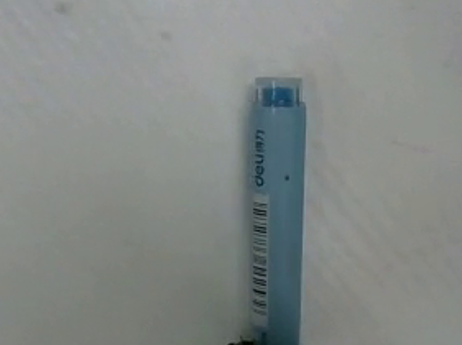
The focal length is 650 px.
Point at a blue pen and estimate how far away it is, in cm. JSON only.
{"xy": [277, 115], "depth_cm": 13.2}
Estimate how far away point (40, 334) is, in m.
0.144
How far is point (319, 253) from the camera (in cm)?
15.2
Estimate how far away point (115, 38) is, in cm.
12.8
